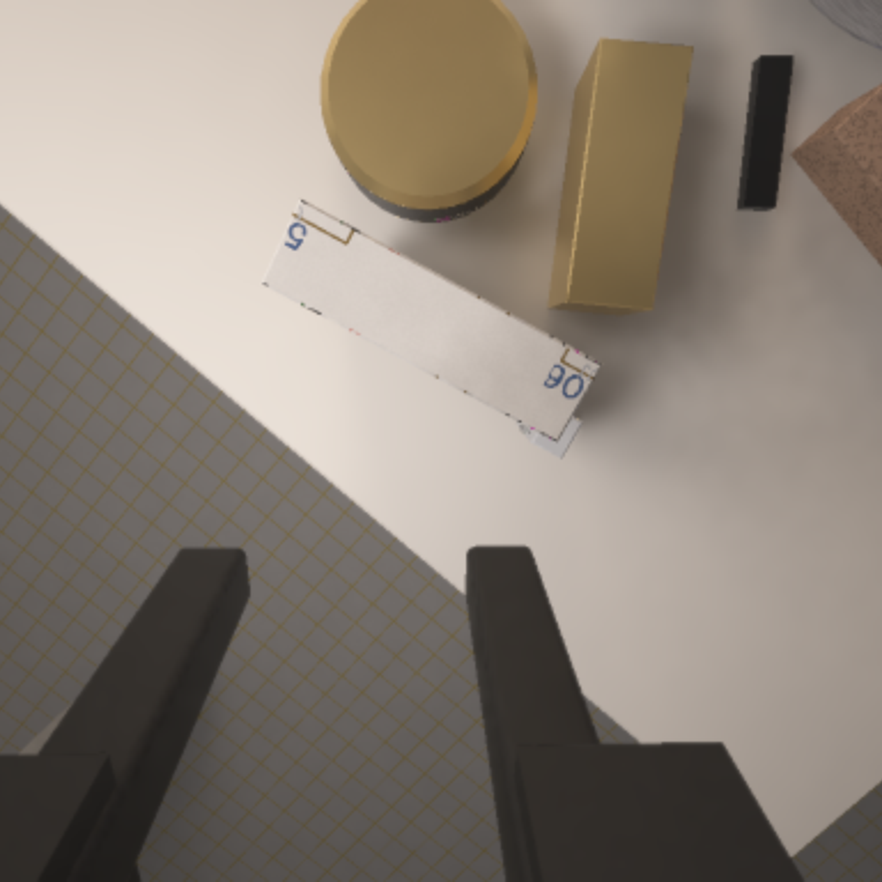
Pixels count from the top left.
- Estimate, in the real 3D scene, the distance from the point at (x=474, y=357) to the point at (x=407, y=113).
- about 0.127 m
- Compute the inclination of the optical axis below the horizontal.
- about 80 degrees
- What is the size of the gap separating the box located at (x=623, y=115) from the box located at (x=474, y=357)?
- about 0.021 m
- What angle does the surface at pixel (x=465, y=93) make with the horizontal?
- about 0 degrees
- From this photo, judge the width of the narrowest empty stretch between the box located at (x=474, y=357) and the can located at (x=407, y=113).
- about 0.023 m
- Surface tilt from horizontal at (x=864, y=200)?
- about 90 degrees
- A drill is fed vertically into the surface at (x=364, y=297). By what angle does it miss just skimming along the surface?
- about 90 degrees
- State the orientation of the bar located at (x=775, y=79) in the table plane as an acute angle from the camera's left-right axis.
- about 88 degrees
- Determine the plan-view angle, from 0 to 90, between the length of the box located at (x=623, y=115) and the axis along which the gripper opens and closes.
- about 85 degrees
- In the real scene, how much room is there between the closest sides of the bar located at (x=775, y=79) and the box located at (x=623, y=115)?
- about 0.041 m
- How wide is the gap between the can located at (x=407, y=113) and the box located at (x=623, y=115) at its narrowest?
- about 0.018 m
